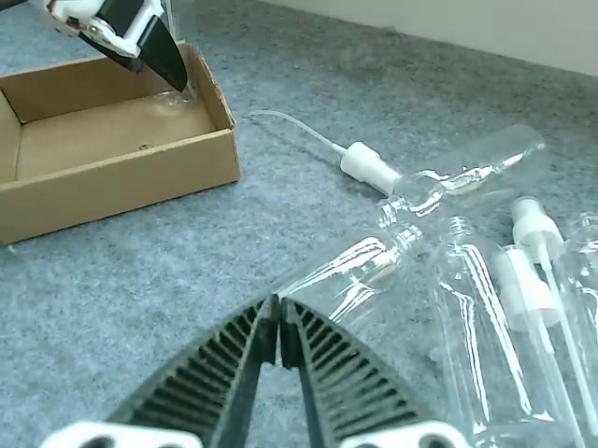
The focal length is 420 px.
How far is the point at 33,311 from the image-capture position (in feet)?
0.741

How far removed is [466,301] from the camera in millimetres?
220

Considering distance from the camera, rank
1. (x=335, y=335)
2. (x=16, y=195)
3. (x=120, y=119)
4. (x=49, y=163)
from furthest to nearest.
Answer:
(x=120, y=119), (x=49, y=163), (x=16, y=195), (x=335, y=335)

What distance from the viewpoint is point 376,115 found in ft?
1.115

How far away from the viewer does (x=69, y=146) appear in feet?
1.064

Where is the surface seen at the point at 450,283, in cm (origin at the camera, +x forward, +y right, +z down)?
(22.8, 7.7, 3.2)

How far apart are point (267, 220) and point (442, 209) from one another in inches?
4.34

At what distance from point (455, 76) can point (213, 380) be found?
362mm

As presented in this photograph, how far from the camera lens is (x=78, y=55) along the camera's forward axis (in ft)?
1.422

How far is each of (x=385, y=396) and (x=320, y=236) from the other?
17.1 cm

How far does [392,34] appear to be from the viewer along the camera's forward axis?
437 mm

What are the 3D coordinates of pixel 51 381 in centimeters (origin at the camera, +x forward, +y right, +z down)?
(19.9, -12.2, 7.4)

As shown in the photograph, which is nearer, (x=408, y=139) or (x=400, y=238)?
(x=400, y=238)

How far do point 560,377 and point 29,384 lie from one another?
24.6cm

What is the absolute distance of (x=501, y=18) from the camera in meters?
0.377

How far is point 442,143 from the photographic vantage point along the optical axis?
312 mm

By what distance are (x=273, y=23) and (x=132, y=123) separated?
215mm

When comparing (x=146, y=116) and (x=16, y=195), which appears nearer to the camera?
(x=16, y=195)

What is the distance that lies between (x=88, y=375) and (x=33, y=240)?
10.8 centimetres

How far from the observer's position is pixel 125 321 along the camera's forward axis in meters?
0.220

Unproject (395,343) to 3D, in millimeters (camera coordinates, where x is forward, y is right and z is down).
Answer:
(206, 42, 59)

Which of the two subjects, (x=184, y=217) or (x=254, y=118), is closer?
(x=184, y=217)

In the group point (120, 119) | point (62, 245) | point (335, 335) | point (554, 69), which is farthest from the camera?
point (554, 69)
